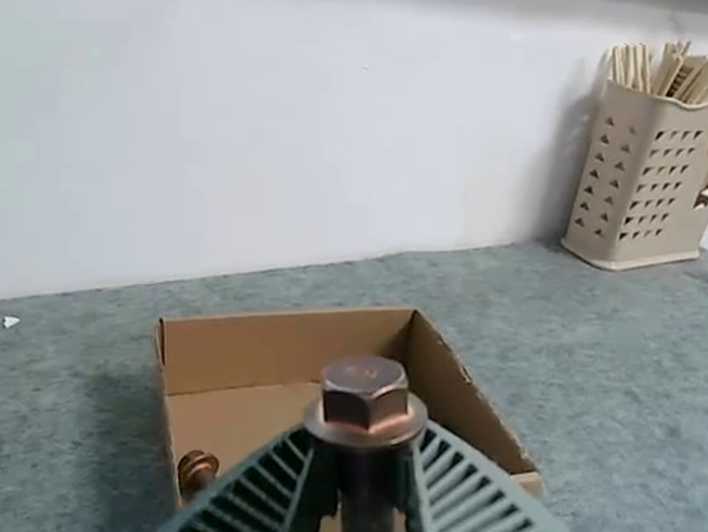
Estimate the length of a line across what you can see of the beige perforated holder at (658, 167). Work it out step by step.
Actual size ≈ 15.3 cm
Edge pixels: (635, 266), (680, 103)
Apparent size = √((680 − 635)² + (266 − 103)²) = 169 px
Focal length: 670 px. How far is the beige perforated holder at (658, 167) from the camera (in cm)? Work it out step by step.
Distance = focal length × actual size / apparent size = 670 × 15.3 / 169 = 60.7 cm
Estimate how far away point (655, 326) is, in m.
0.548
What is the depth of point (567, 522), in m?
0.344
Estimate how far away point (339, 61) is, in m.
0.482
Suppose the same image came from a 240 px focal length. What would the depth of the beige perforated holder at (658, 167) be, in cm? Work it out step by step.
Distance = focal length × actual size / apparent size = 240 × 15.3 / 169 = 21.7 cm
